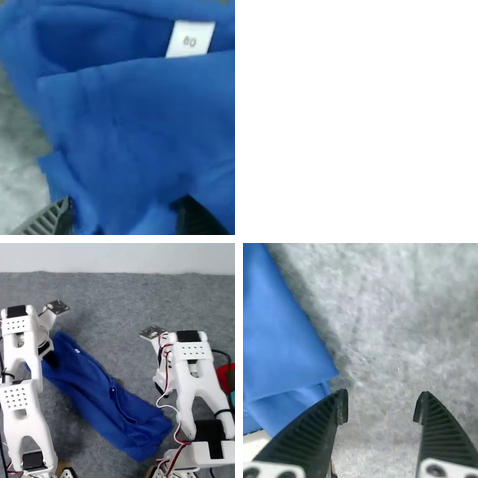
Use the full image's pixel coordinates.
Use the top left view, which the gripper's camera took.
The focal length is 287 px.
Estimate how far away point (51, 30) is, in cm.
10.7
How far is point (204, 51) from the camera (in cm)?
10.8
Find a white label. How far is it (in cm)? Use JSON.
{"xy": [189, 39], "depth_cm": 10.8}
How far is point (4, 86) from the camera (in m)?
0.117
